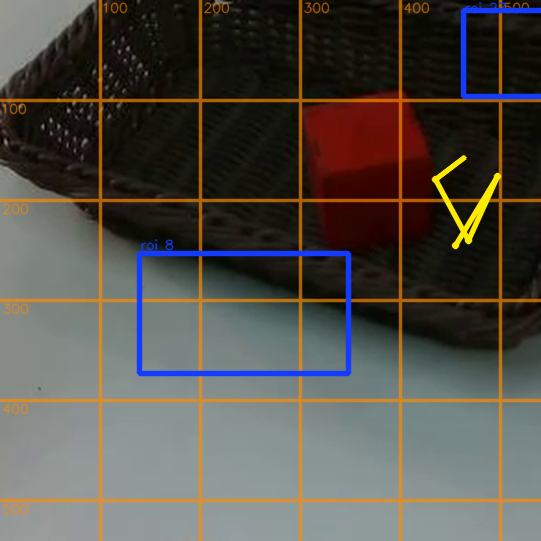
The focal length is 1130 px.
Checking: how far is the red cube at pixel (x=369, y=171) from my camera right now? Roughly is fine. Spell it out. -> fifty centimetres
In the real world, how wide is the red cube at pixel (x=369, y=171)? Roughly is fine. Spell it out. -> five centimetres
